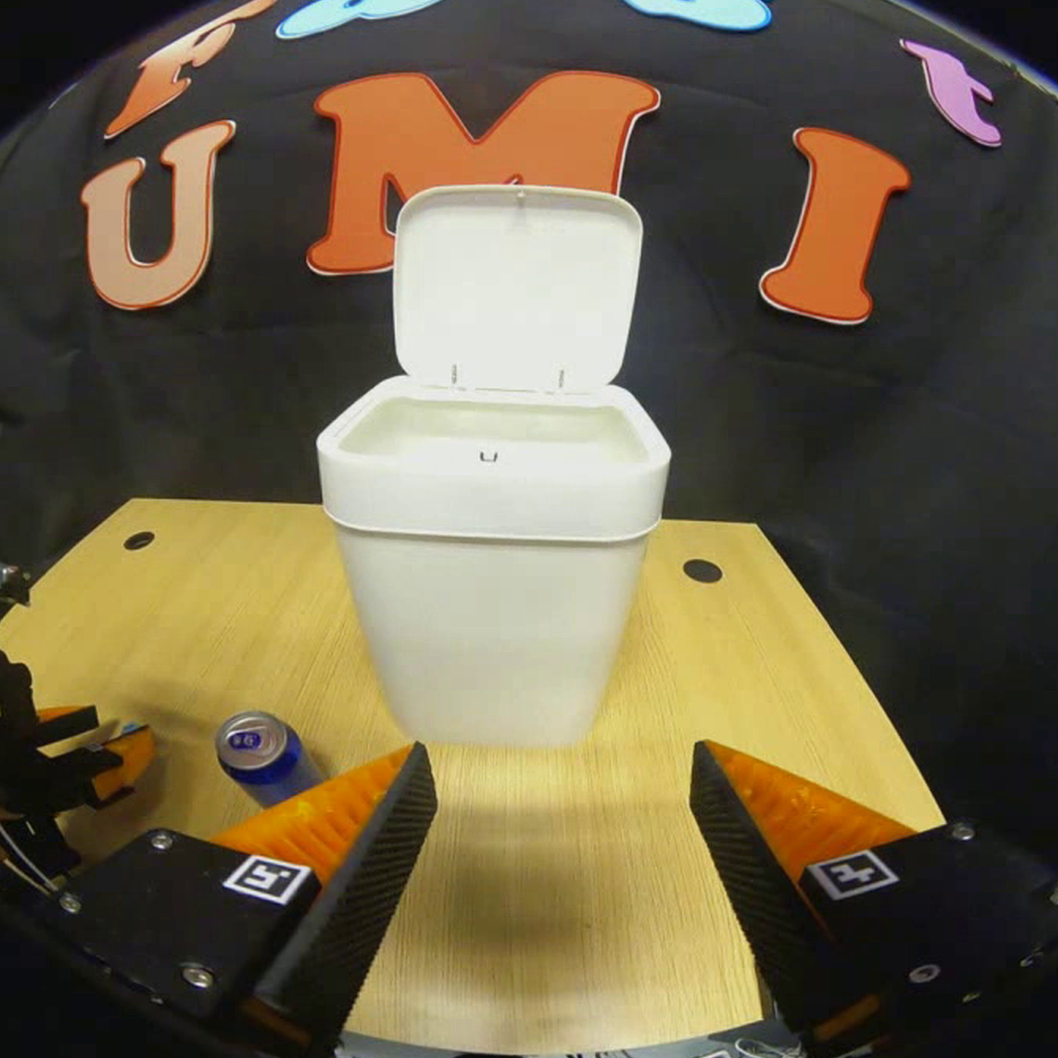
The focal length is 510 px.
The 3D distance between the pop can at <259, 749> and the white garbage bin at <469, 436> comes to 312mm.
Relative to the camera, the white garbage bin sits at a depth of 408mm.
The width of the white garbage bin is 179mm.
